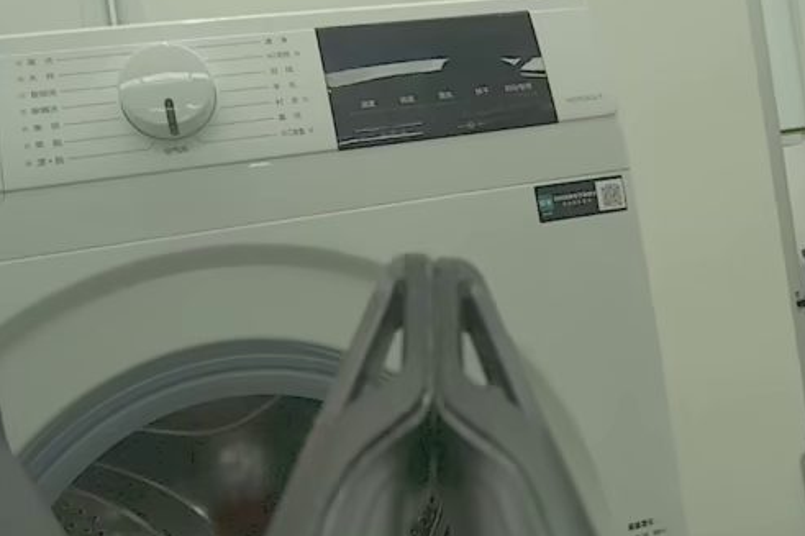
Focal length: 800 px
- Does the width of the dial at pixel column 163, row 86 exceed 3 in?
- no
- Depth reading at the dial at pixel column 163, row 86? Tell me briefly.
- Roughly 16.7 in from the viewpoint.
